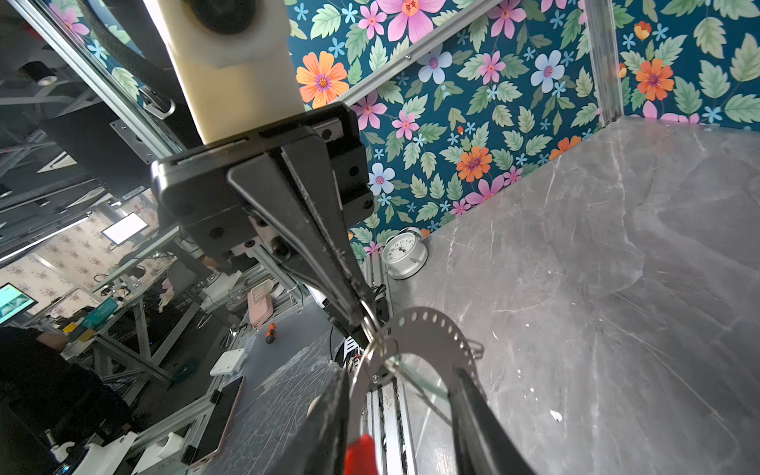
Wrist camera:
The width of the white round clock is 10.9 centimetres.
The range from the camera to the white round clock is 66.3 centimetres.
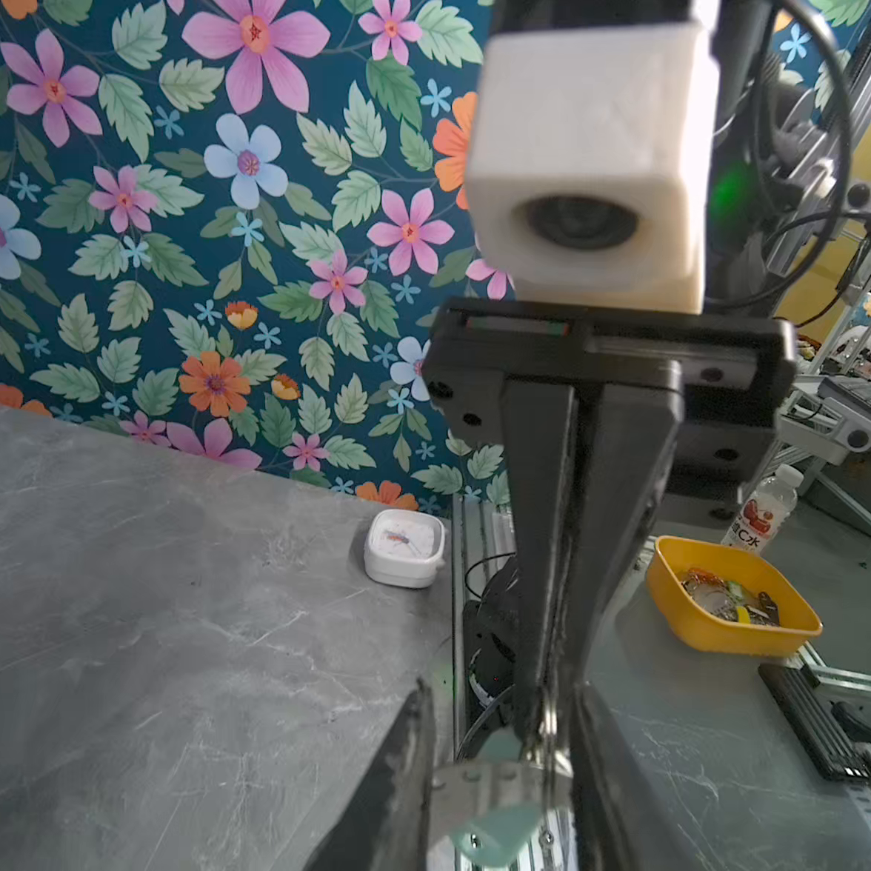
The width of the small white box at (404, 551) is 9.2 centimetres.
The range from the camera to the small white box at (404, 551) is 58.7 centimetres.
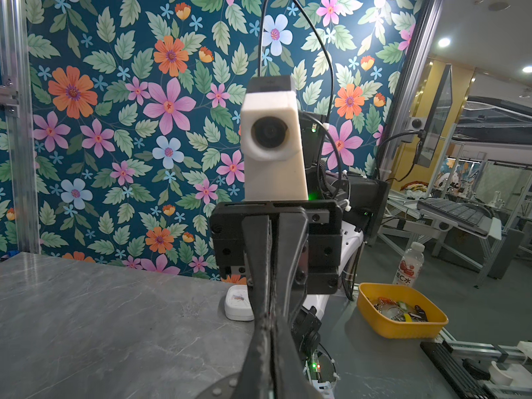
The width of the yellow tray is 25.6 centimetres.
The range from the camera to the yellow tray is 60.2 centimetres.
